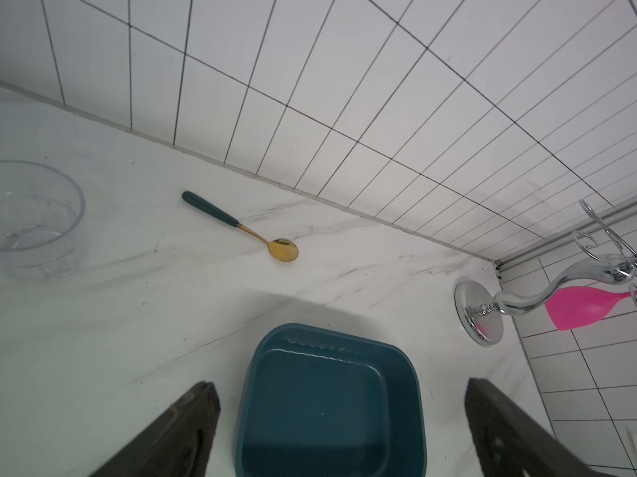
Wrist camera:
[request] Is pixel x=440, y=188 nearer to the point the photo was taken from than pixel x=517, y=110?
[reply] No
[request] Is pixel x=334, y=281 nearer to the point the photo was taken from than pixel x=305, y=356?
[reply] No
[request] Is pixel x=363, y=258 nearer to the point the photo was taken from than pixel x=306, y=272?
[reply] No
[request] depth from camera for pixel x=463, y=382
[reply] Around 52.0 cm
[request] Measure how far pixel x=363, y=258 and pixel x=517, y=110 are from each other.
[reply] Around 35.1 cm
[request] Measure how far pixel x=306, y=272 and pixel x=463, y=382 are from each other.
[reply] Around 38.3 cm
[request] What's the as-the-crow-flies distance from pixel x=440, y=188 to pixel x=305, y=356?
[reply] Around 41.8 cm
